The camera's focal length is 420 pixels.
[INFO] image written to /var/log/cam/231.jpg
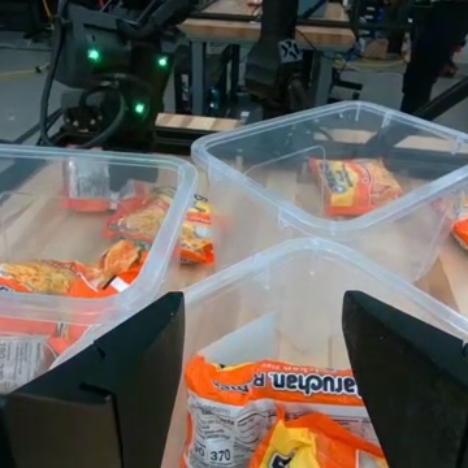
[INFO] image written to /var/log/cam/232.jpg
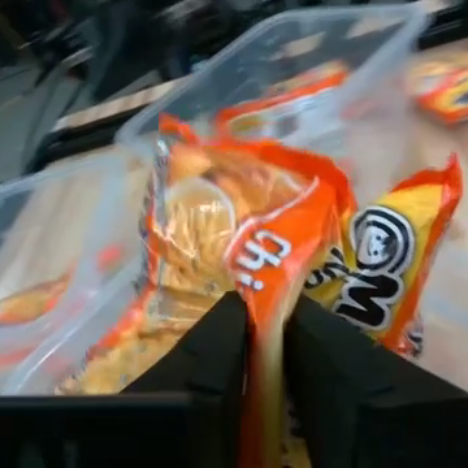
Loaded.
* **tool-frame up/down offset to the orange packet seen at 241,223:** 1 in up
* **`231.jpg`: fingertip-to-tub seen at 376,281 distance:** 7 in
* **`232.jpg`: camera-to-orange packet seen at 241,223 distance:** 4 in
